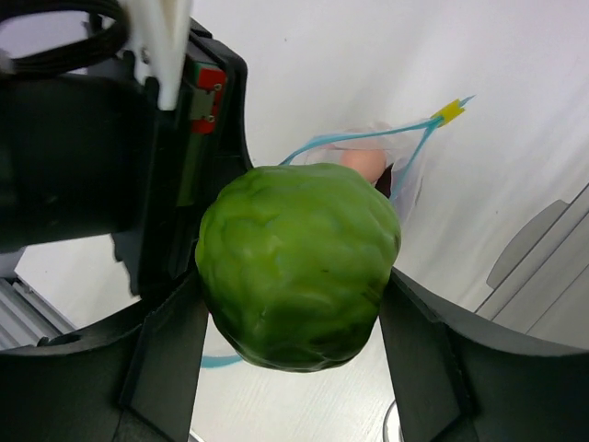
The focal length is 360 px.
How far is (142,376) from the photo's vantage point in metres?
0.08

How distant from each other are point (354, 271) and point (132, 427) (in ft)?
0.22

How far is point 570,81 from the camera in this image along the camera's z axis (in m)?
0.38

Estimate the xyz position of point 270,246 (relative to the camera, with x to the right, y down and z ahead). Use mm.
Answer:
(-8, 6, 103)

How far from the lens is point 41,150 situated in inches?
3.80

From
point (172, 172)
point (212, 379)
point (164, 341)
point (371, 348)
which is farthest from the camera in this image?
point (212, 379)

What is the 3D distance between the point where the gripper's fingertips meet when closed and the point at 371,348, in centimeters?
28.7

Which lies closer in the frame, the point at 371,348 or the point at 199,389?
the point at 371,348

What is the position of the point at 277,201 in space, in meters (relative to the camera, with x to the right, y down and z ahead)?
(-0.006, -0.007, 0.110)

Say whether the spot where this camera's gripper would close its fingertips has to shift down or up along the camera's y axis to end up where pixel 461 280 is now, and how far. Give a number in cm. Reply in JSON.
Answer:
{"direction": "down", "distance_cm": 3.9}

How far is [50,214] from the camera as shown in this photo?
0.11 m

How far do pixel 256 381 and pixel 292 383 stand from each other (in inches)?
1.81

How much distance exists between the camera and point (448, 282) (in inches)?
15.10

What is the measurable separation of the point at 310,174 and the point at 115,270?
0.50 meters

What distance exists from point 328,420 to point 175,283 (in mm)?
352

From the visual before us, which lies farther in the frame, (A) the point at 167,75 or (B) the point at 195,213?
(B) the point at 195,213

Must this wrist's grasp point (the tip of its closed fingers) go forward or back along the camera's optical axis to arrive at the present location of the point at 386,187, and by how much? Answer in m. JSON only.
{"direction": "forward", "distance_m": 0.251}

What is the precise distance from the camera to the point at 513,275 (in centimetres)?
28.7

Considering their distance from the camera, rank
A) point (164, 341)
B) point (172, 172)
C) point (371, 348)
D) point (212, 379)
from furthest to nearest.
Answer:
1. point (212, 379)
2. point (371, 348)
3. point (172, 172)
4. point (164, 341)

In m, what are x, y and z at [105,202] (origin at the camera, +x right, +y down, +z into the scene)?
(-0.062, -0.007, 0.115)

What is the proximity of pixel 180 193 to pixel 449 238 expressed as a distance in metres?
0.34

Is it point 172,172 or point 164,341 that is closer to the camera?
point 164,341

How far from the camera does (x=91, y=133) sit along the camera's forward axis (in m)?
0.10

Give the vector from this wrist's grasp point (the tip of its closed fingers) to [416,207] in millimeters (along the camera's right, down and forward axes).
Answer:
(136, -39, 259)

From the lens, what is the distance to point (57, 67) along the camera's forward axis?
10.3cm

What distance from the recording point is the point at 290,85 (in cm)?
49.0

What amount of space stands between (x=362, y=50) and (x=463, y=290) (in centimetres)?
32.1
